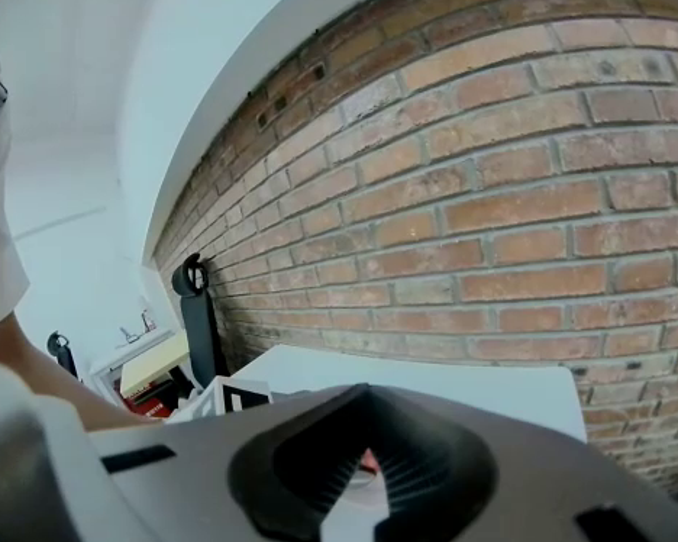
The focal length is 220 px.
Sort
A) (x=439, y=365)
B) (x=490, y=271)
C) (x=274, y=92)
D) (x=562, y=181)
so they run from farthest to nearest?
(x=274, y=92) > (x=439, y=365) > (x=490, y=271) > (x=562, y=181)

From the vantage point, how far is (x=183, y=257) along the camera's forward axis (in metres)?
1.19

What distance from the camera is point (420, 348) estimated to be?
40.2 cm

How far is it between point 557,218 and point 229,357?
1.53m

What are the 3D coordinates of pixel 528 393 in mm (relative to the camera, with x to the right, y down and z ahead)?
(278, 187, 226)

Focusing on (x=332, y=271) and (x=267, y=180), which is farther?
(x=267, y=180)

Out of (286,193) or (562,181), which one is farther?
(286,193)

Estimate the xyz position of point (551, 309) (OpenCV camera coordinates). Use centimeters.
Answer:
(31.4, 5.6, 23.2)

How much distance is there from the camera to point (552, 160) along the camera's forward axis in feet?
0.61

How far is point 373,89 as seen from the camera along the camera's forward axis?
1.011 ft

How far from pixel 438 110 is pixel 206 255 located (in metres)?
1.00

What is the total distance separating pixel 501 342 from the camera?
295mm

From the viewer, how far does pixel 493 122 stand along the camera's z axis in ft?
0.72

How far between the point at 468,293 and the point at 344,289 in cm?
26.0

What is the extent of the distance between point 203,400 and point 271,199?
46.9cm

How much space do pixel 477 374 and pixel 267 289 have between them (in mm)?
605

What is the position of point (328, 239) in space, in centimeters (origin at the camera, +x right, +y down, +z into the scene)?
(-2.4, -6.6, 46.6)

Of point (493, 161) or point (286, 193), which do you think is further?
point (286, 193)

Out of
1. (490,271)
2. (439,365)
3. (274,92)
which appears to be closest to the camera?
(490,271)

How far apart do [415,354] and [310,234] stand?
343 millimetres

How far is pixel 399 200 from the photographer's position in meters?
0.34

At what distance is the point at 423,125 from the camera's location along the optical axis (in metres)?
0.28

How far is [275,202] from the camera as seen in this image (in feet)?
1.76
